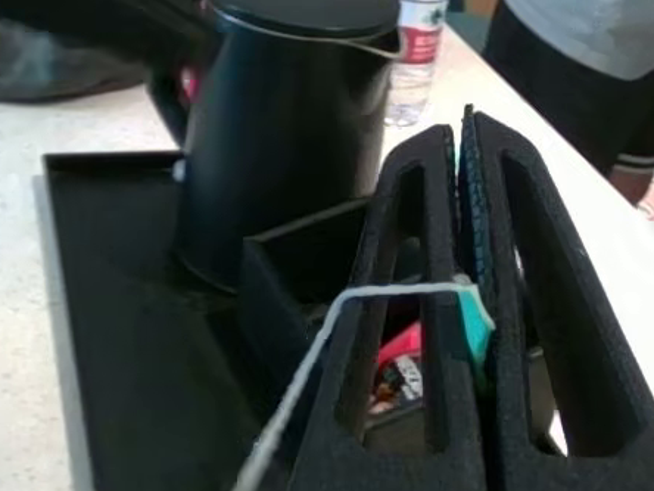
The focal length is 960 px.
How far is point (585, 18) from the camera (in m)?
1.249
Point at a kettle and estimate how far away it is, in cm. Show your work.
Pixel: (282, 112)
Opposite edges: (188, 120), (381, 126)
Size in the image = sqrt((381 - 188)^2 + (126 - 120)^2) = 193 px
Physical size: about 11.8 cm
Depth = focal length * physical size / size in the image = 960 * 11.8 / 193 = 58.7 cm
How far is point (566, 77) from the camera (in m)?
1.303
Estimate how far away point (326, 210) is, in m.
0.579
